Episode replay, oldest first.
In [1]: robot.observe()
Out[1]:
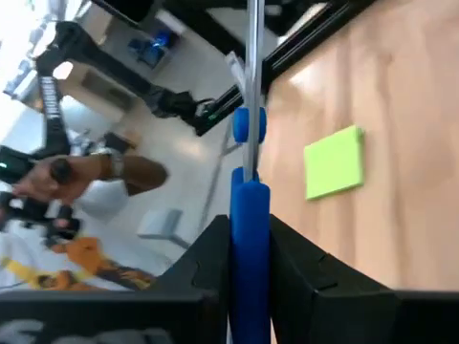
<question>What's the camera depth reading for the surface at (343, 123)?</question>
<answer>about 41.8 cm</answer>
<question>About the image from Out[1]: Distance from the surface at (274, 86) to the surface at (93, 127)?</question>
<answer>about 467.7 cm</answer>
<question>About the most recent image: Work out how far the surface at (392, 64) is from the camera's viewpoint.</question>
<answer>about 39.9 cm</answer>
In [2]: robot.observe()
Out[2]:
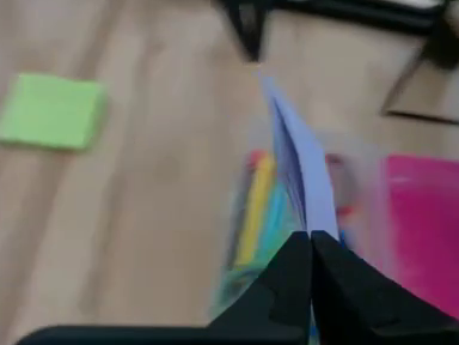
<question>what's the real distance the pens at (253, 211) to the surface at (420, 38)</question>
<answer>about 48.6 cm</answer>
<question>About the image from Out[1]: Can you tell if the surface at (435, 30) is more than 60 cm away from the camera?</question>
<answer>no</answer>
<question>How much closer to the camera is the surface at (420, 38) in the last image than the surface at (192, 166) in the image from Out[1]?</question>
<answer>267.0 cm</answer>
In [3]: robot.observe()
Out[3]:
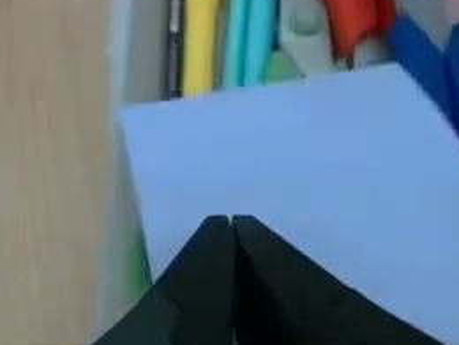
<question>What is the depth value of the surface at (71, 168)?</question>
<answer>about 17.9 cm</answer>
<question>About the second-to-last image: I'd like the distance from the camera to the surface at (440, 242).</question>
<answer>about 34.7 cm</answer>
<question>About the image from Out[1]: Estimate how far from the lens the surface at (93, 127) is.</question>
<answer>about 471.9 cm</answer>
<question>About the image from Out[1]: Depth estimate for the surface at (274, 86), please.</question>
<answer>about 64.2 cm</answer>
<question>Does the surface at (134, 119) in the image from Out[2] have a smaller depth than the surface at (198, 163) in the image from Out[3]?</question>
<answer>no</answer>
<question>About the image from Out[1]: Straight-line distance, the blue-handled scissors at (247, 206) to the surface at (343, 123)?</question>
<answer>about 37.0 cm</answer>
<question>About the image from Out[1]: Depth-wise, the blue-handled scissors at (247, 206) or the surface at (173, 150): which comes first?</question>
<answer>the blue-handled scissors at (247, 206)</answer>
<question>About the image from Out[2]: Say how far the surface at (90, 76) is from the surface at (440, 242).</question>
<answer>about 39.2 cm</answer>
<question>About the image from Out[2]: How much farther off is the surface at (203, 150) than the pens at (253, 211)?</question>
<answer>about 5.3 cm</answer>
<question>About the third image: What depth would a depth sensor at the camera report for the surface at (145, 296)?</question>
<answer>about 7.2 cm</answer>
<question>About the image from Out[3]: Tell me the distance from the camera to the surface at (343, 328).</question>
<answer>about 6.6 cm</answer>
